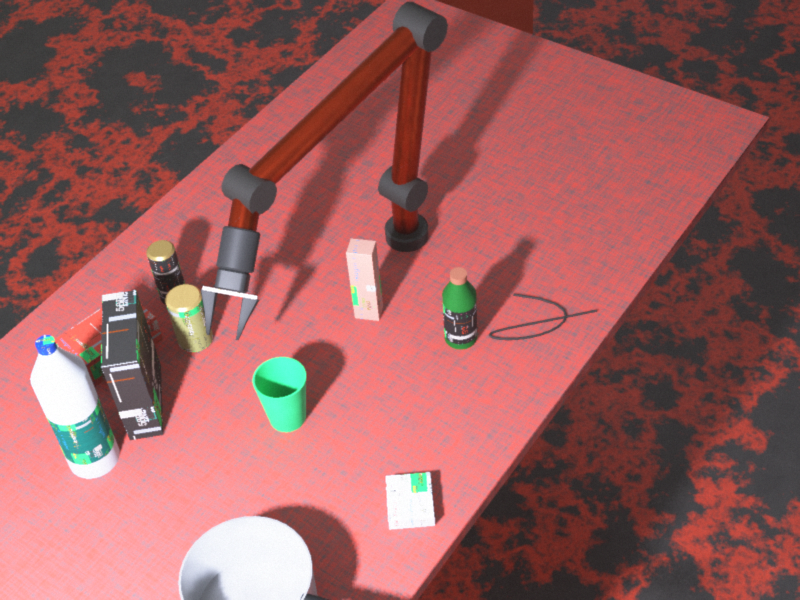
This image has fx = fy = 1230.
- viewer distance to the can at (164, 267) (m): 2.28
- the spot at (737, 37) observed depth (m): 4.18
- distance from camera to the spot at (394, 155) (m): 2.29
- farther object (the spot at (213, 572) | the spot at (778, 256)): spot at (778, 256)
- the spot at (681, 198) camera depth (m): 2.47
